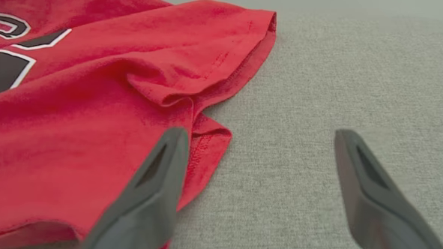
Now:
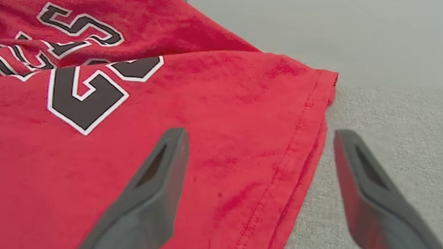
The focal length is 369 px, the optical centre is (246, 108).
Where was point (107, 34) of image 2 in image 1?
[11, 26]
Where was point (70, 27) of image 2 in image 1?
out of view
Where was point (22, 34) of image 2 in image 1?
out of view
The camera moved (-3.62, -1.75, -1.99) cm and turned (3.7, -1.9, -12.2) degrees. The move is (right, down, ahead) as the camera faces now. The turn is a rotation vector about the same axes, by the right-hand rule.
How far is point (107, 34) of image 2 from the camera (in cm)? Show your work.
In image 1: (11, 26)
Lens distortion: small
Without the rotation = (11, 26) rotated by (-3.7, 1.9, 12.2) degrees = (51, 7)
Shift in x = 51 − 107 = -56 px
Pixels from centre = 51 − 246 = -195 px
Depth = (focal length × move right − pixels from centre × move ahead) ÷ shift = (369 × (-3.62) − (-195) × (-1.99)) ÷ (-56) = (-1335.78 − 388.05) ÷ (-56) = -1723.83 ÷ (-56) = 30.8 cm
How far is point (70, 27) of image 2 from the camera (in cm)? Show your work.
In image 1: out of view, so can't triangulate
Estimated depth ≈ 30.0 cm
